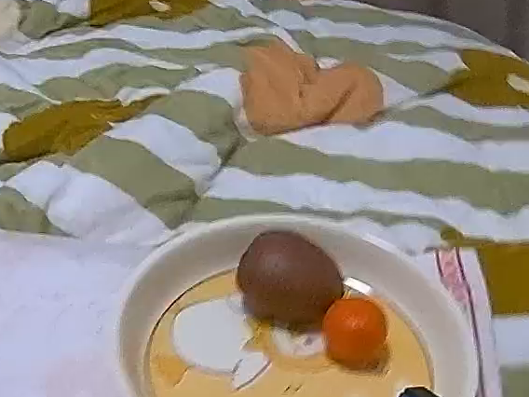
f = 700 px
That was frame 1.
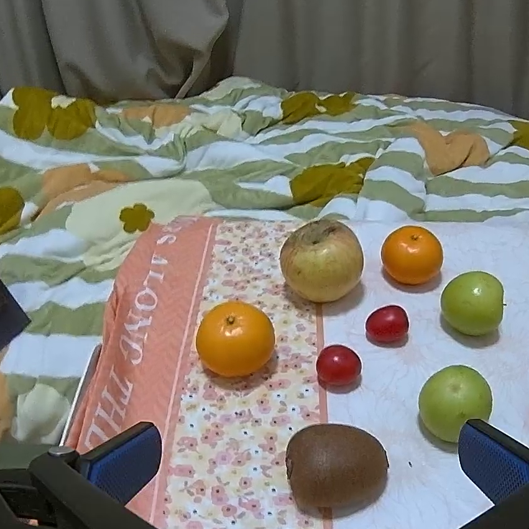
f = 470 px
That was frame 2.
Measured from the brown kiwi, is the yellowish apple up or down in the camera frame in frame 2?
up
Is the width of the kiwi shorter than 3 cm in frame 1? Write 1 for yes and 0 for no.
0
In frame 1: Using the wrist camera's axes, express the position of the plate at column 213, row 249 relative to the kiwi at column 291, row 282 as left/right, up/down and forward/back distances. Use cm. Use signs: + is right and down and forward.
[-4.2, -1.8, 3.9]
